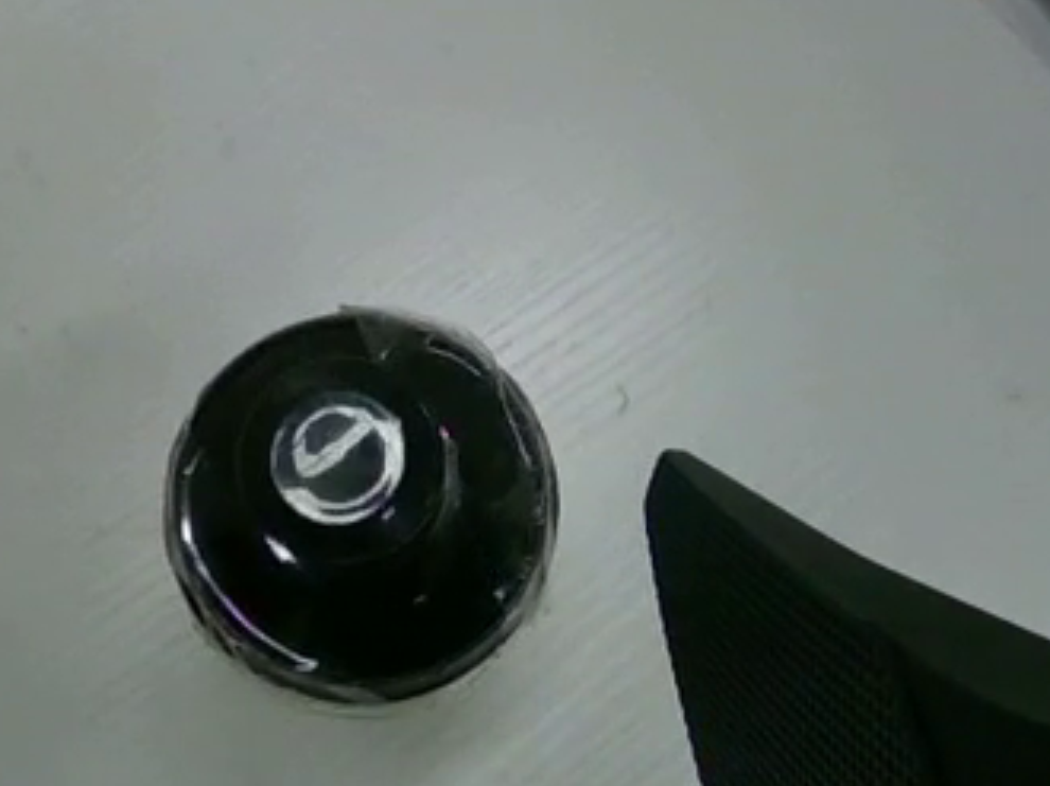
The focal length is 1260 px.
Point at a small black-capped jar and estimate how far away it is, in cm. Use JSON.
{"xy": [357, 491], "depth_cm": 15.5}
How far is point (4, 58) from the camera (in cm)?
32.7
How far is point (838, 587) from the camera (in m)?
0.101
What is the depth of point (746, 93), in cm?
31.9
